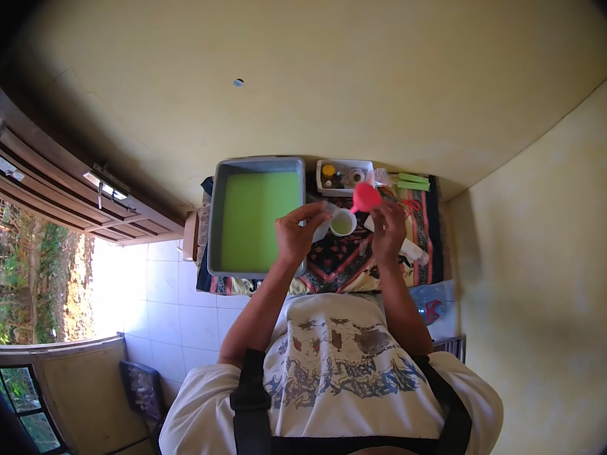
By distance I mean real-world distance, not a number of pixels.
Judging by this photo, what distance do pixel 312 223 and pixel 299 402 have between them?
313 mm

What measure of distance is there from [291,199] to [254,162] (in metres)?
0.190

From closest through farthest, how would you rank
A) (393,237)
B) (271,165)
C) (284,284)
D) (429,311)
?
(284,284) < (393,237) < (271,165) < (429,311)

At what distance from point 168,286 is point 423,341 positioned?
5.434 feet

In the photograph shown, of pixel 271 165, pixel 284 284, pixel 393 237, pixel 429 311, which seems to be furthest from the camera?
pixel 429 311

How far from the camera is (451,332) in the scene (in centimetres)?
106.1

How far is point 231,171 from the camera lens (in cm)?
80.1

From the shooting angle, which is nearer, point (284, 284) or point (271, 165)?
point (284, 284)

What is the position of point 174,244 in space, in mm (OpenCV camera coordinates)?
(-942, 123, 1518)

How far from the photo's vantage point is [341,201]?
2.818 ft

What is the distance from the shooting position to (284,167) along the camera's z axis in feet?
2.617

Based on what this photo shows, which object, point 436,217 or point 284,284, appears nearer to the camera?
point 284,284

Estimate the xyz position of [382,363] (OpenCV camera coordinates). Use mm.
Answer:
(108, 192, 272)

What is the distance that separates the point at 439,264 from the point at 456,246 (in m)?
0.478

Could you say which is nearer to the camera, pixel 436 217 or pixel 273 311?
pixel 273 311

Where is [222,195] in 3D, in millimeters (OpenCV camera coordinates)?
(-290, -116, 799)

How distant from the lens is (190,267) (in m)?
1.487

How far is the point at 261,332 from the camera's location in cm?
42.3

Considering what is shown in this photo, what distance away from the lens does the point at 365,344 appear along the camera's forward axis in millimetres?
350

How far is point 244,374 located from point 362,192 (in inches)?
17.99

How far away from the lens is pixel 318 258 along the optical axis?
81.3cm

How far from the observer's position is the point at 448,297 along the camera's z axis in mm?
1153

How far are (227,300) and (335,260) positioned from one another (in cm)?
93.6
